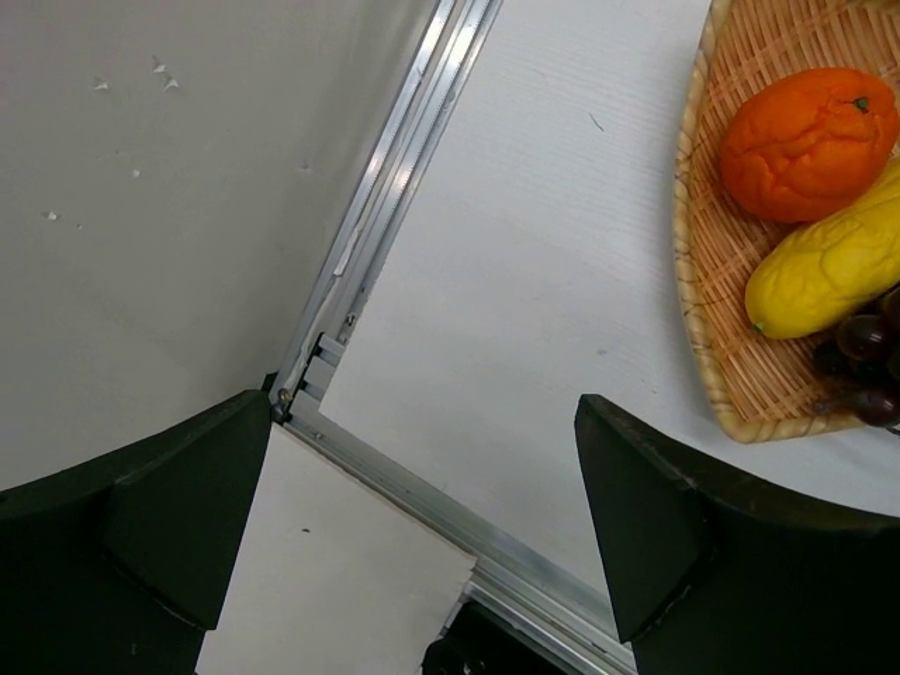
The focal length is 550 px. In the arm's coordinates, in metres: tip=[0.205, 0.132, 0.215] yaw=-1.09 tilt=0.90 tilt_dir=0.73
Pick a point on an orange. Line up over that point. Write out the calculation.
Orange: pixel (807, 144)
Spot straight below the gripper: (532, 361)
Offset right in the picture ≈ 0.127 m
Offset up in the picture ≈ 0.099 m
Picture right, in the arm's axes = (cos(yaw), sin(yaw)) = (cos(-1.09), sin(-1.09)) = (0.462, -0.887)
Picture up, in the arm's axes = (-sin(yaw), cos(yaw)) = (0.887, 0.462)
Move = offset right * picture right + offset up * picture up = 0.127 * (0.462, -0.887) + 0.099 * (0.887, 0.462) = (0.146, -0.067) m
New position = tip + move = (0.205, 0.132) + (0.146, -0.067) = (0.351, 0.065) m
Length of the move = sqrt(0.146^2 + (-0.067)^2) = 0.161 m
Lined up already (within 0.02 m)? 0.161 >= 0.02, so no
